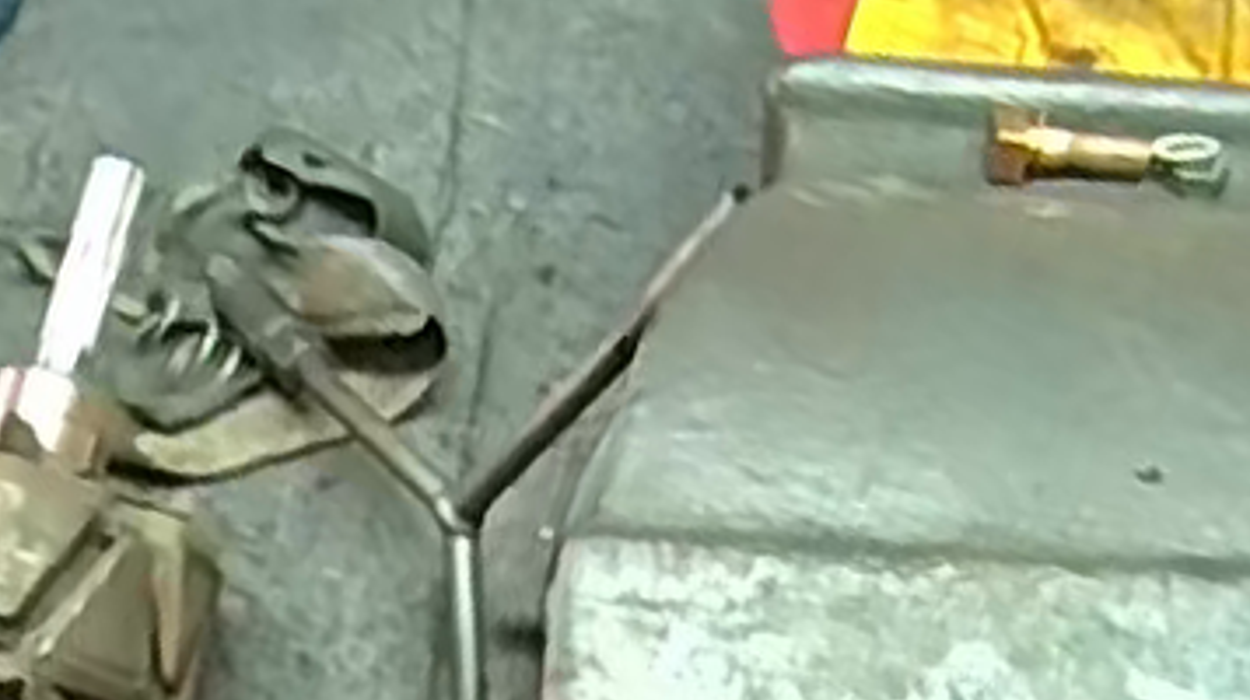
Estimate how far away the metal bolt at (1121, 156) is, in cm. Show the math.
Edge pixels: (984, 150), (1226, 160)
Physical size: about 4.9 cm
Apparent size = sqrt((1226 - 984)^2 + (160 - 150)^2) = 242 px
Focal length: about 1970 px
Depth = focal length * physical size / apparent size = 1970 * 4.9 / 242 = 39.9 cm
